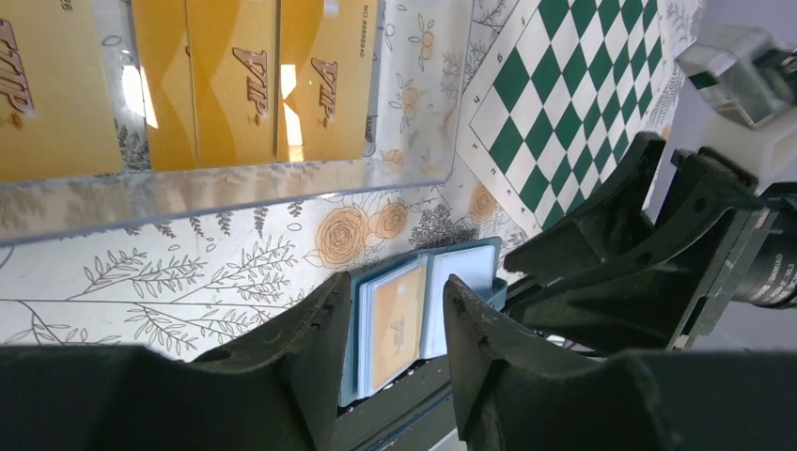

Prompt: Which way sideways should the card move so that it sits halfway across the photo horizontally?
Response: Right.

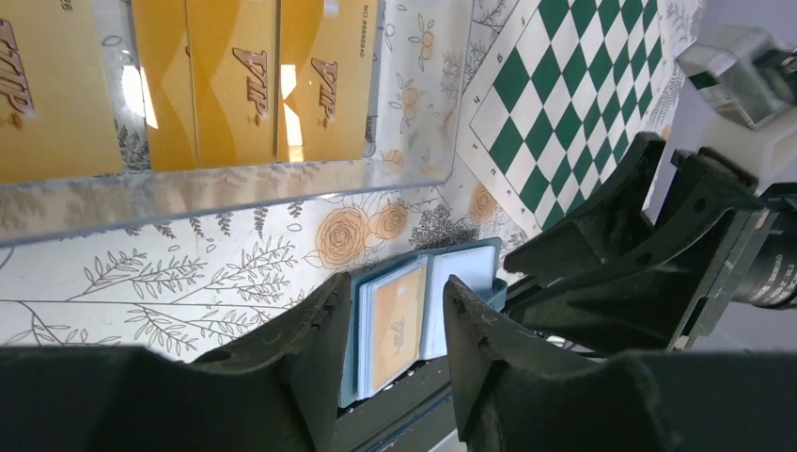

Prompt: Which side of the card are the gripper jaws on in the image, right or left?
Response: Right.

